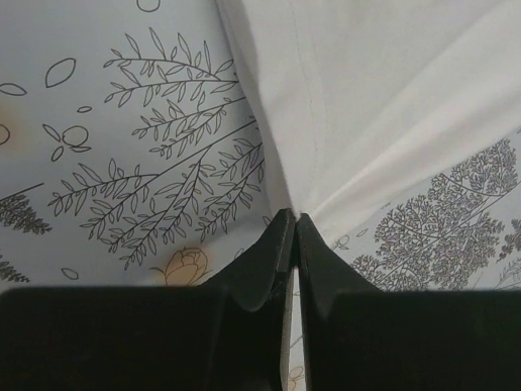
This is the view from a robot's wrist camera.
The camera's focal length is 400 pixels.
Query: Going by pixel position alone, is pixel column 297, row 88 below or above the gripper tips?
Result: above
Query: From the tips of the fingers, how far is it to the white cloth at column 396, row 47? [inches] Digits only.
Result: 3.2
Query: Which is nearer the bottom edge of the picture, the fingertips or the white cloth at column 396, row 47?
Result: the fingertips
